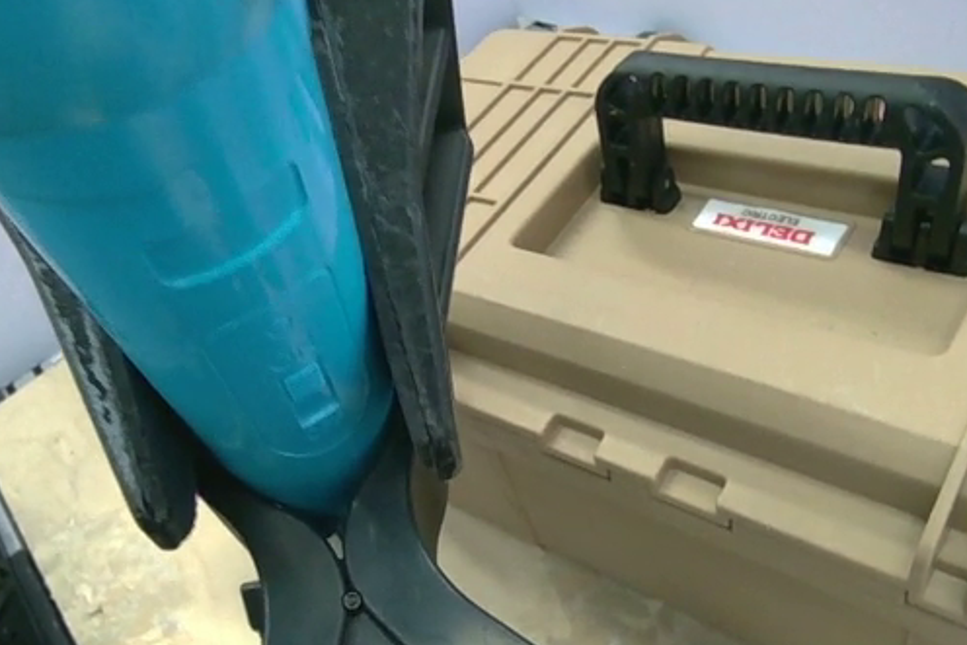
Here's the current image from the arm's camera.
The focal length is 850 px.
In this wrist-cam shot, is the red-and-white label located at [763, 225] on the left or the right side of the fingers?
right
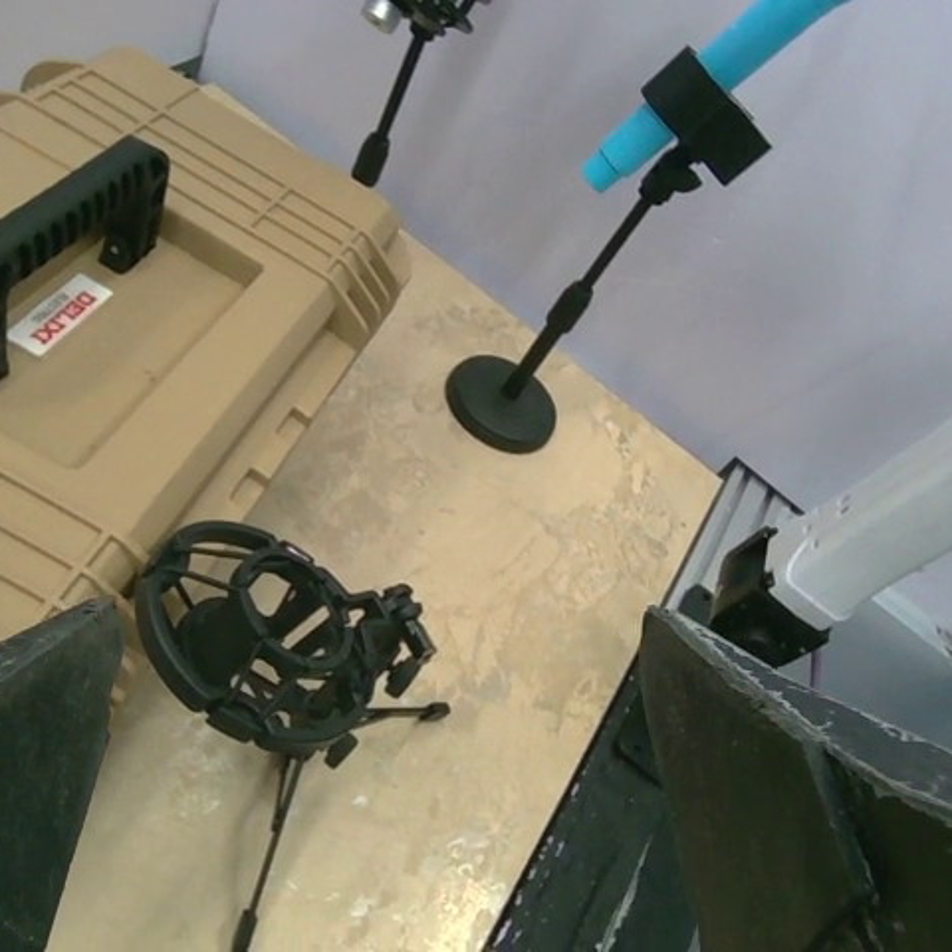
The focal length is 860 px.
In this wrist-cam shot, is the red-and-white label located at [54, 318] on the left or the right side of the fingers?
left
